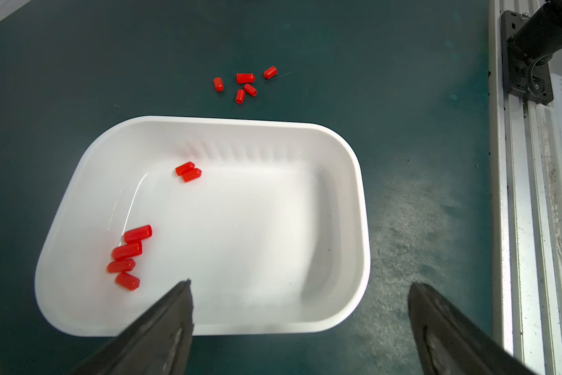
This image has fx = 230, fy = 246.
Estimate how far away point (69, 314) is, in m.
0.158
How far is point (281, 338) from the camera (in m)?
0.211
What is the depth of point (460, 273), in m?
0.250
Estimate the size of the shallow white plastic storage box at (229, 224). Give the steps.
Actual span ≈ 24.3 cm
Opposite edges: (51, 226), (366, 223)
Span in pixels = √((366 − 51)² + (226 − 223)²) = 315 px
